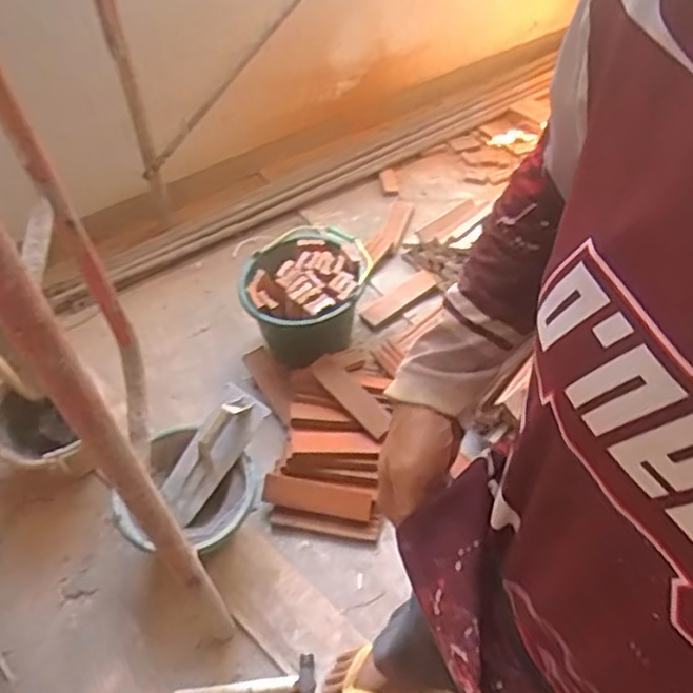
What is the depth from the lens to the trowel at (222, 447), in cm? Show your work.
Edges: (252, 395), (170, 509)
Physical span across the view ≈ 27.9 cm
Span in the image = √((252 - 170)² + (509 - 395)²) = 140 px
Focal length ≈ 700 px
Depth = focal length × physical span / span in the image = 700 × 27.9 / 140 = 139.5 cm
